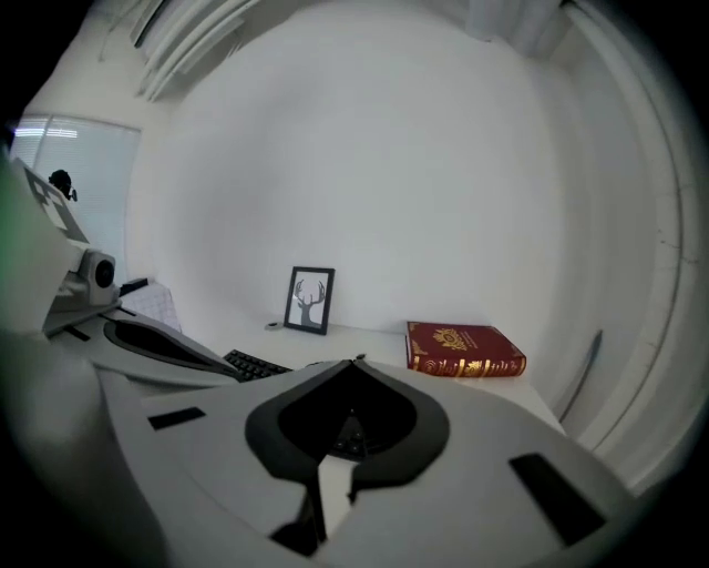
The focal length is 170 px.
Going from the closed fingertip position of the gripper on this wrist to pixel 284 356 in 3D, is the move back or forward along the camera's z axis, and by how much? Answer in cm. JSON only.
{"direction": "forward", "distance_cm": 25.6}

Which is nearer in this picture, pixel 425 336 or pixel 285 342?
pixel 425 336

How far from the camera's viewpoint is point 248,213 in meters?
0.582

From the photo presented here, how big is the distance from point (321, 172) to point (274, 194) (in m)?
0.200

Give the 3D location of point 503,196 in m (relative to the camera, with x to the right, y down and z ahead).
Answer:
(0.414, -0.234, 0.348)

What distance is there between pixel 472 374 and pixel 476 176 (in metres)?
0.498

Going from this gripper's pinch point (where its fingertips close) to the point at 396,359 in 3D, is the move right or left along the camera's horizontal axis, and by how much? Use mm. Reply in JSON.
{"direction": "right", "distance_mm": 103}

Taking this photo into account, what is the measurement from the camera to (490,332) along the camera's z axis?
14.89 inches

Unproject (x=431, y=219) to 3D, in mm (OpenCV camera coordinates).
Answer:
(208, -168, 419)

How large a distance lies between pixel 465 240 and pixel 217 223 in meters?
1.002

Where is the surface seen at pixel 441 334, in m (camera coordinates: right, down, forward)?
(0.218, 0.136, 0.385)

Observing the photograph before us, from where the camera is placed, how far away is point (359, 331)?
513mm

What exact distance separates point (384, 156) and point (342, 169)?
0.131 meters

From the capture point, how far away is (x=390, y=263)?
47.1 centimetres

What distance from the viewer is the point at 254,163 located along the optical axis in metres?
0.538

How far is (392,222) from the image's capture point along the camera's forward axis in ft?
1.476

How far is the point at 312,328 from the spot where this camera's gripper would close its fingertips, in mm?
412

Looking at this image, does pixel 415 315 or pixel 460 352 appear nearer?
pixel 460 352

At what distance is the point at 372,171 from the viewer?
0.436m

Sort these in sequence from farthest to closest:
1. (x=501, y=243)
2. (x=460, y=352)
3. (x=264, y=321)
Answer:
(x=264, y=321)
(x=501, y=243)
(x=460, y=352)

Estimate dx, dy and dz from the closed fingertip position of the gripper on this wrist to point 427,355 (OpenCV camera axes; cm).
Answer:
(15.1, 9.8, 19.9)

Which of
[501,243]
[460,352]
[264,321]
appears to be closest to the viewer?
[460,352]

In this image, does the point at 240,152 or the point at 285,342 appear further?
the point at 240,152

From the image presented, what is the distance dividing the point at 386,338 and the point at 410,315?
10.0cm

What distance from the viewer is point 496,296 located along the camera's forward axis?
39.9cm

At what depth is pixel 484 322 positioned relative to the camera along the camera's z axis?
0.420 meters

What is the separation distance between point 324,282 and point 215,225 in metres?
0.656
